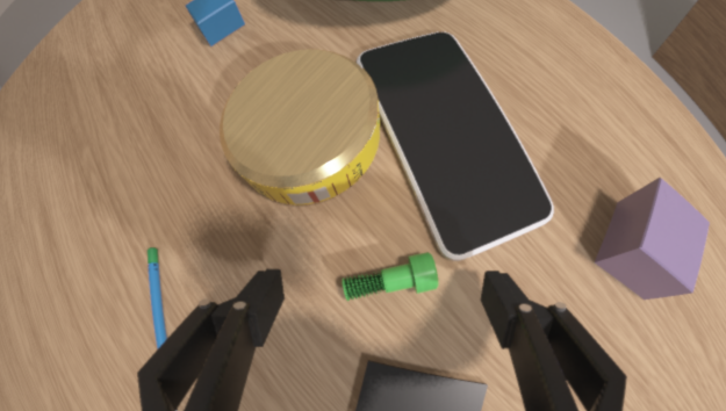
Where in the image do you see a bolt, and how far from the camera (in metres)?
(395, 279), 0.158 metres

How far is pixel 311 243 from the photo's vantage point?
0.597 ft

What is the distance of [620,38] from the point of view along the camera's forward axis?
3.297 feet

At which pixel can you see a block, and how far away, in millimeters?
[654,243], 123 millimeters

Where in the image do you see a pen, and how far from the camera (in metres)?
(156,297), 0.173 metres

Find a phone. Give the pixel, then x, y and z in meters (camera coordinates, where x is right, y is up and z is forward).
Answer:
(455, 145), at (0.050, 0.033, 0.184)

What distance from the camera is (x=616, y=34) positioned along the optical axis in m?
1.013

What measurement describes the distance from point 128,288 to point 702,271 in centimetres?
38.0

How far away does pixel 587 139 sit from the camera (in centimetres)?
18.8

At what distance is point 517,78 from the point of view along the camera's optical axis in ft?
0.674

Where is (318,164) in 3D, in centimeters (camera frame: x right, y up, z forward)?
(-2.0, 1.9, 15.7)

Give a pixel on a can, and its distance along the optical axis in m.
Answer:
[302,127], 0.164 m

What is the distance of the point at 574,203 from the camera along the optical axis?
177 millimetres

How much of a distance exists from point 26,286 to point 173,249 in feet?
0.572

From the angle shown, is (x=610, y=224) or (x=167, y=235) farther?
(x=167, y=235)

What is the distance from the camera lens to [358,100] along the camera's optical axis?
166mm

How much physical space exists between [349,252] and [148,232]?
13.0 centimetres

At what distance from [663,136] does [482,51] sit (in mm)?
151

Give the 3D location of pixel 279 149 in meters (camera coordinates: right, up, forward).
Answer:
(-0.040, 0.027, 0.161)

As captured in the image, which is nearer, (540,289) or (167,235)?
(540,289)

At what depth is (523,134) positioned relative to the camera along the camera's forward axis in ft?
0.631
